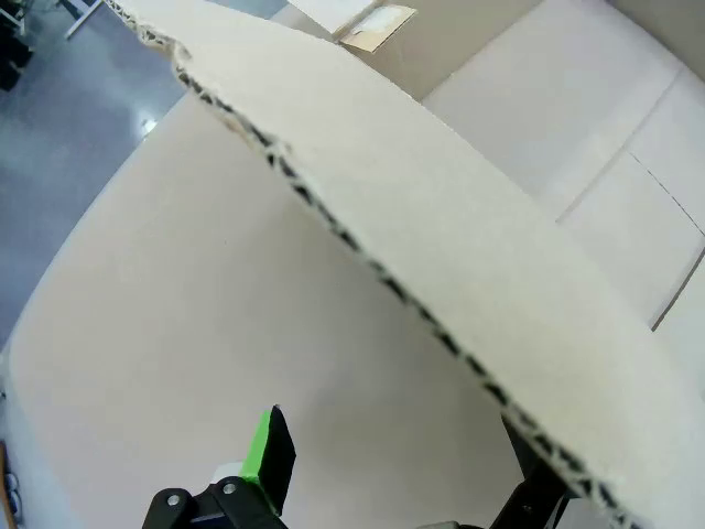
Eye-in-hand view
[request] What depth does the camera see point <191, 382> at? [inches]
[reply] 10.9 in.
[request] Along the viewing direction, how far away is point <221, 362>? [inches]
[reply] 10.7 in.
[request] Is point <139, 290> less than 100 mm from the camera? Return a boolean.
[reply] False
